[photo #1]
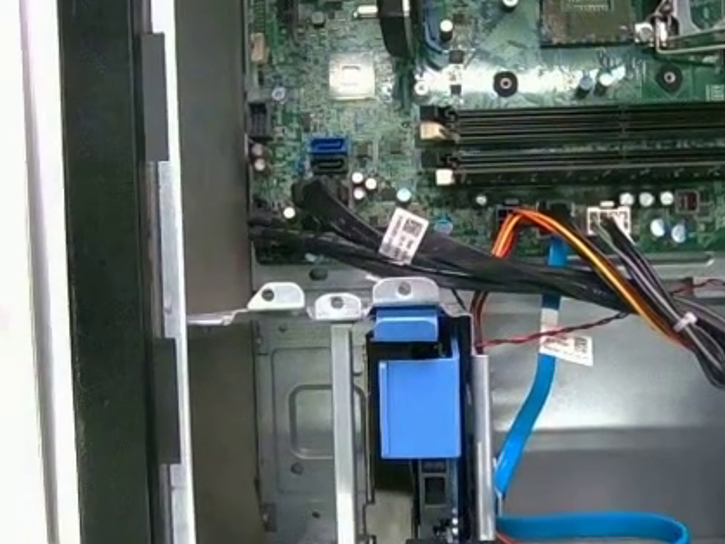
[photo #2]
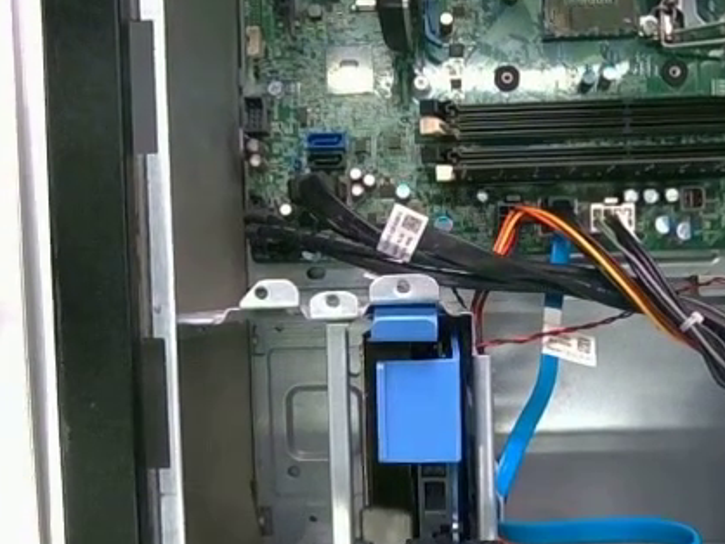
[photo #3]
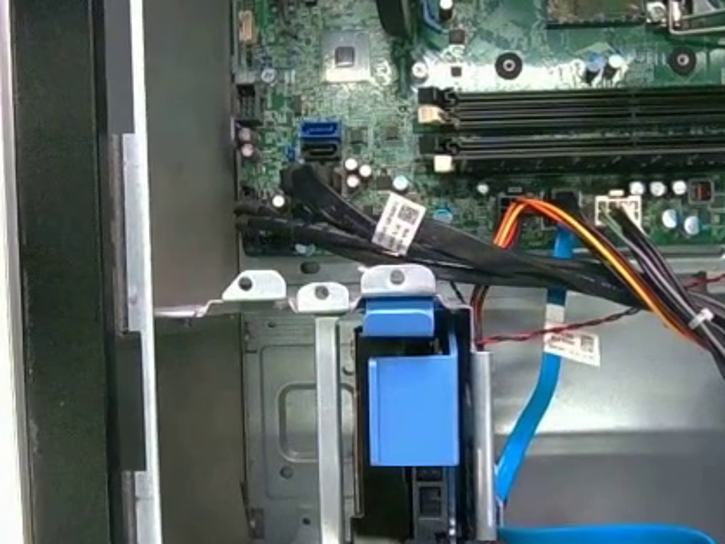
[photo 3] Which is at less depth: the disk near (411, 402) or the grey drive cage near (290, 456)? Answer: The disk
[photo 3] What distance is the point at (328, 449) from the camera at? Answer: 167 mm
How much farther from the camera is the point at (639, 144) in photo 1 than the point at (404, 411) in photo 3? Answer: 147 mm
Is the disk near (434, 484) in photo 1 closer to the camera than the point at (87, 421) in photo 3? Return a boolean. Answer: False
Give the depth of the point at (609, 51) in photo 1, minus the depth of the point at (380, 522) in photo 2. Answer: 137 mm
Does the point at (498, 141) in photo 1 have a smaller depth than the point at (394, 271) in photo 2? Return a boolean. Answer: False
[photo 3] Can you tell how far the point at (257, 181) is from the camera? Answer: 307 mm
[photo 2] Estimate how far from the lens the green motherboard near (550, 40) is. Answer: 311 mm
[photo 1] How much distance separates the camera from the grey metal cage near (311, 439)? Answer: 338 mm
